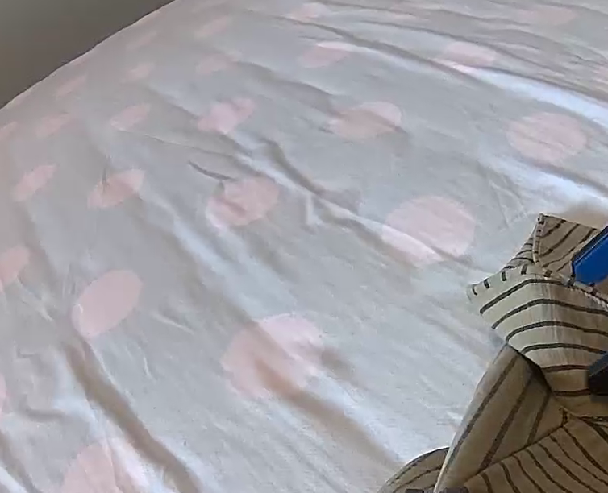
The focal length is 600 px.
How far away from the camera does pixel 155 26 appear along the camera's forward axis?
1.160 metres

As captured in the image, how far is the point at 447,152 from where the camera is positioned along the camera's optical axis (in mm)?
521

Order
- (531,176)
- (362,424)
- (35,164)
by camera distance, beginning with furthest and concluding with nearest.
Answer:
(35,164)
(531,176)
(362,424)

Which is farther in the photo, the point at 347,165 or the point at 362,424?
the point at 347,165

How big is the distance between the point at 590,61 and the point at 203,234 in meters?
0.436

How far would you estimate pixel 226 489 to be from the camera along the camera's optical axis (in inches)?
13.45

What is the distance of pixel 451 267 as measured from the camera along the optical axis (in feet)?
1.367

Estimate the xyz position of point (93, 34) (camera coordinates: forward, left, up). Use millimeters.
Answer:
(1889, 735, 733)

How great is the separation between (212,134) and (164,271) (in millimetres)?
220

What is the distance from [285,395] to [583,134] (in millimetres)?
342

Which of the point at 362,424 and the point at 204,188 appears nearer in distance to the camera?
the point at 362,424

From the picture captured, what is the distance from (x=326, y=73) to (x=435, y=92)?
158 millimetres

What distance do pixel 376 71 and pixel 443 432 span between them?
468 millimetres

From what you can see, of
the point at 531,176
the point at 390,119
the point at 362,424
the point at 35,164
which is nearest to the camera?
the point at 362,424

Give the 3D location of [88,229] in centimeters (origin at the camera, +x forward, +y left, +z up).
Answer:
(62.0, 23.1, 2.6)

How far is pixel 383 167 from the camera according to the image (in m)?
0.531

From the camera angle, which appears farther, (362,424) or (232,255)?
(232,255)

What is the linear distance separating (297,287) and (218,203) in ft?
0.515

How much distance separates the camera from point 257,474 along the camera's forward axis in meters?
0.342

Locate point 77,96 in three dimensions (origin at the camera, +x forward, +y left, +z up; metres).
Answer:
(0.991, 0.401, 0.272)

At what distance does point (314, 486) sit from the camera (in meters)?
0.325

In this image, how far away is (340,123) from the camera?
0.609 metres

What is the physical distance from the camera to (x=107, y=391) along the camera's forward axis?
0.434m
